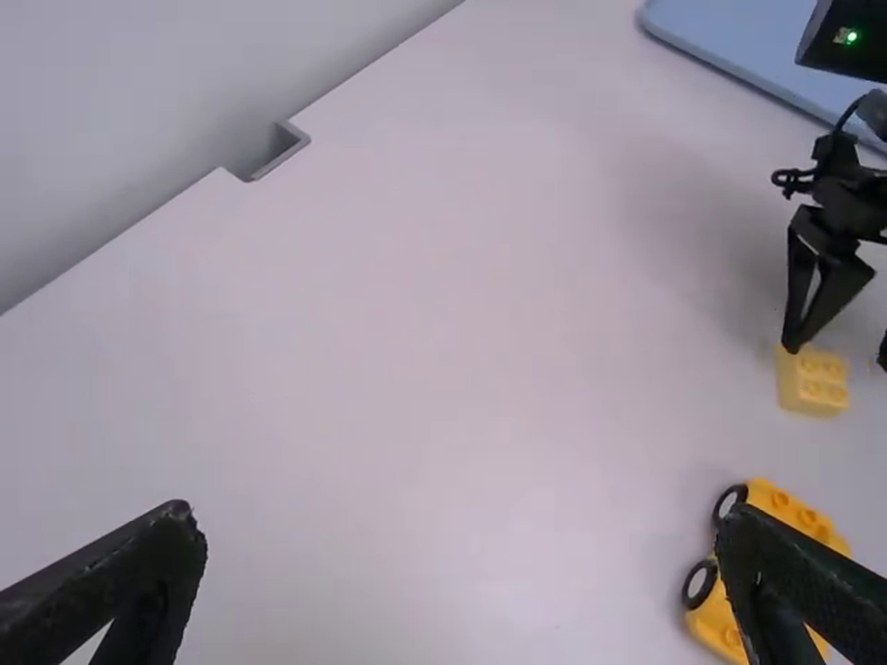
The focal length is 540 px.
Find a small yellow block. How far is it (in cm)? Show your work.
Position in the image: (811, 377)
Edges: (812, 348), (812, 414)
Size in the image = 414 - 348 = 66 px
Real size ≈ 4.3 cm
Depth = focal length * real size / size in the image = 540 * 4.3 / 66 = 35.2 cm
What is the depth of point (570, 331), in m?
0.361
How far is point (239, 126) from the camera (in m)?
0.428
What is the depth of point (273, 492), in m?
0.295
